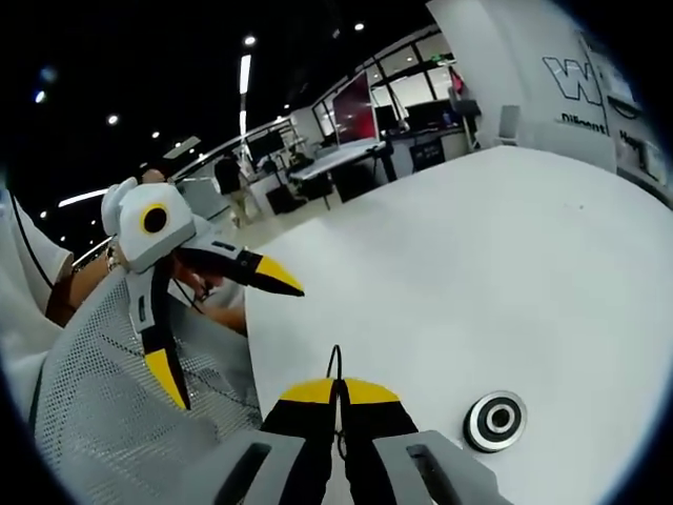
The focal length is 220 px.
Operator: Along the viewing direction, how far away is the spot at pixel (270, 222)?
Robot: 346.8 cm
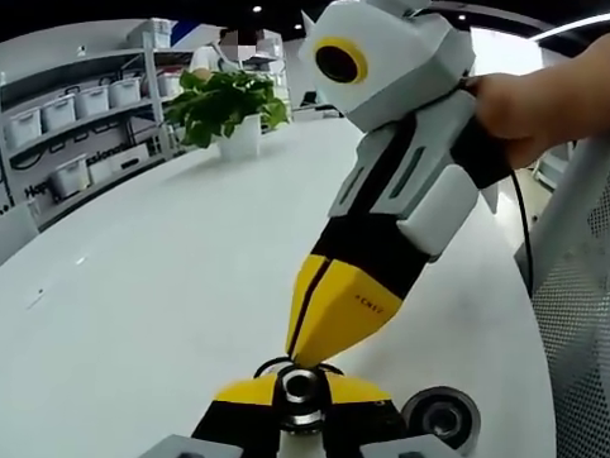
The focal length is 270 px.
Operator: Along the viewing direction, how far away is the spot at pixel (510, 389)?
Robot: 10.0 cm
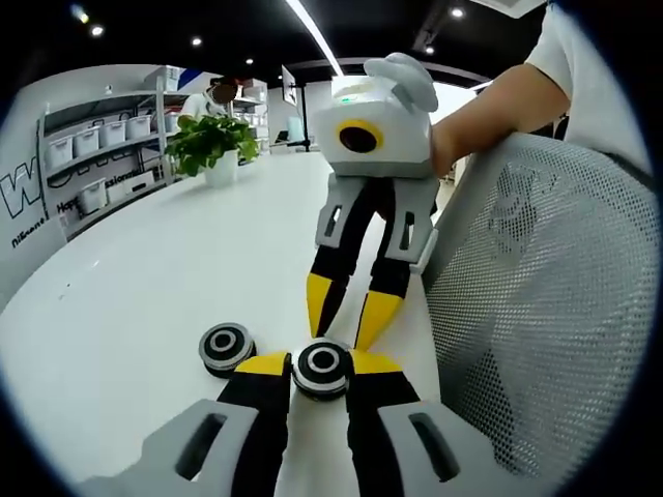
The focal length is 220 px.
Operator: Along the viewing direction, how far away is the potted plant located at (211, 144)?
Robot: 61.2 cm
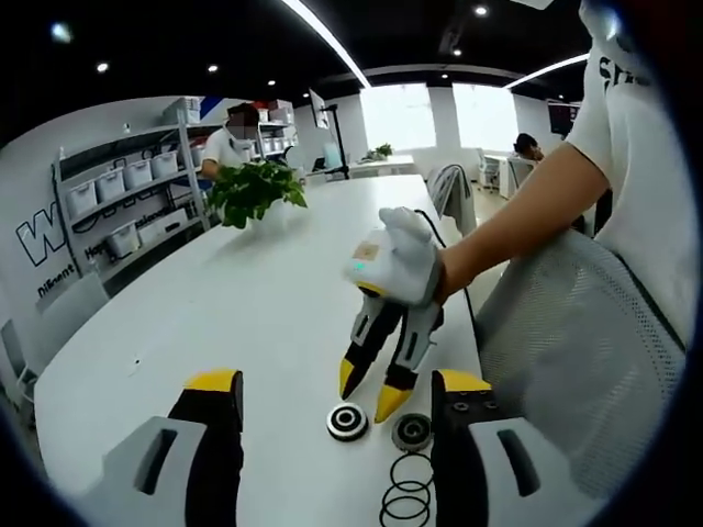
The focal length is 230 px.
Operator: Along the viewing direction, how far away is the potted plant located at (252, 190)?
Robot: 70.7 cm
